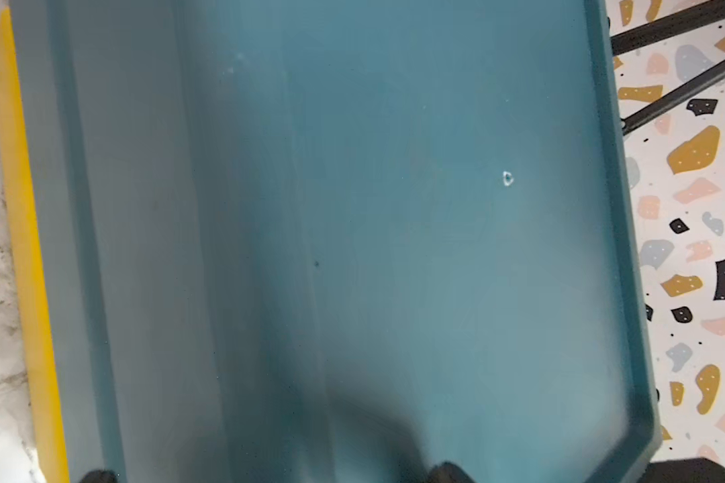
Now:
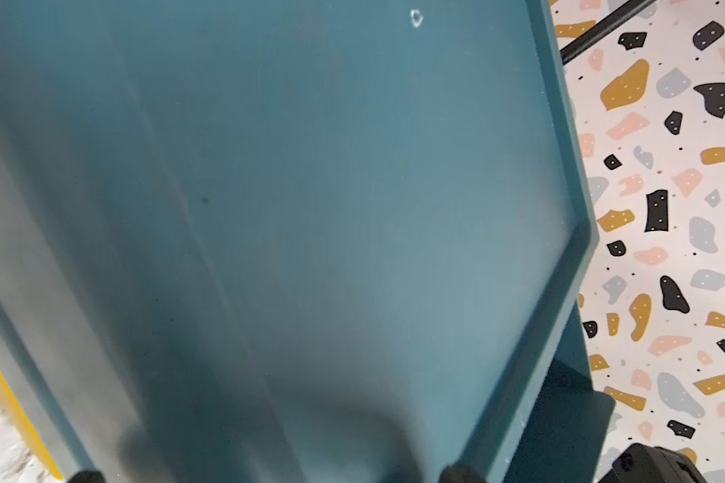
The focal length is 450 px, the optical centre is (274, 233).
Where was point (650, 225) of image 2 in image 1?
[720, 294]
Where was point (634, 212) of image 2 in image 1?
[701, 279]
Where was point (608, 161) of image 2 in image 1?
[674, 225]
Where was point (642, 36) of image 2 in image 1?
[713, 103]
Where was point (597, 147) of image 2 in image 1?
[662, 210]
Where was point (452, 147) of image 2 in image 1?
[542, 228]
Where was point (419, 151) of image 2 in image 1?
[517, 233]
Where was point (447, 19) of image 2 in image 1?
[540, 121]
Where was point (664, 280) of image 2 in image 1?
out of view
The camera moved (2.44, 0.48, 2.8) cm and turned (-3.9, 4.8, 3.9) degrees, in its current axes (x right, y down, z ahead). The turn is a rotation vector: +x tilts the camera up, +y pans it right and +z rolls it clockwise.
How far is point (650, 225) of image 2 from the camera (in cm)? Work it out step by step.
Same point in image 1: (720, 294)
Lens distortion: small
Without the rotation = (720, 294) rotated by (3.9, -4.8, -3.9) degrees = (651, 233)
Shift in y = 233 - 225 = 8 px, too small to triangulate
Estimated depth: about 61.5 cm
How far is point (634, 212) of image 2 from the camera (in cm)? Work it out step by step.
Same point in image 1: (701, 279)
Lens distortion: small
Without the rotation = (701, 279) rotated by (3.9, -4.8, -3.9) degrees = (635, 220)
Shift in y = 220 - 212 = 8 px, too small to triangulate
Estimated depth: about 62.5 cm
